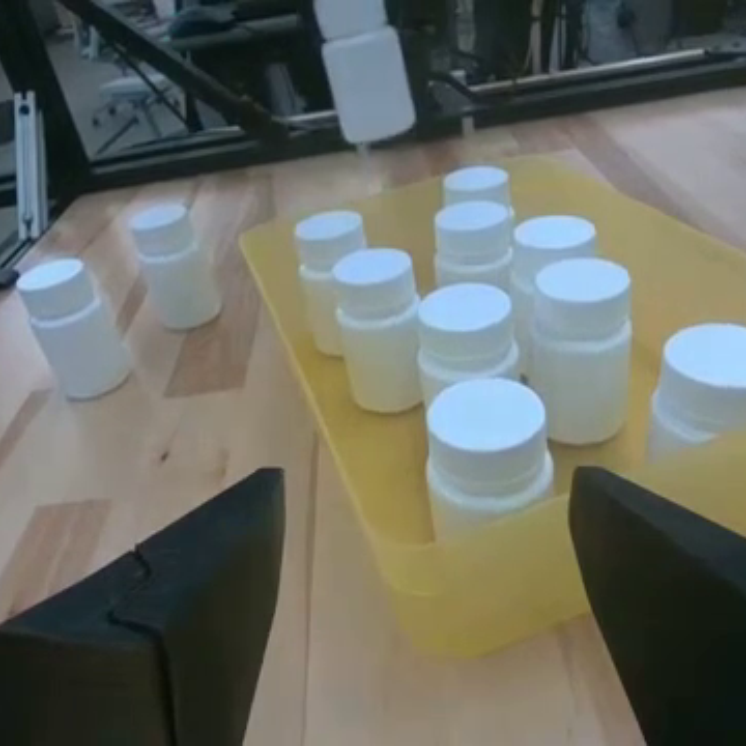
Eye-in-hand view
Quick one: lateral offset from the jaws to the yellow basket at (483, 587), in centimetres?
For the yellow basket at (483, 587): 2.3cm to the right.
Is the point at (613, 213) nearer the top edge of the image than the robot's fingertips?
Yes.
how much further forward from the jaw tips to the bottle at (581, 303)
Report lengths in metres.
0.148m or so.
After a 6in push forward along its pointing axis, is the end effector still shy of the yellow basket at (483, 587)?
No
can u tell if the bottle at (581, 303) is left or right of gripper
Right, no doubt.
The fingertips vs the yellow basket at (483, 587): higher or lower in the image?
In the image, the fingertips appear higher than the yellow basket at (483, 587).
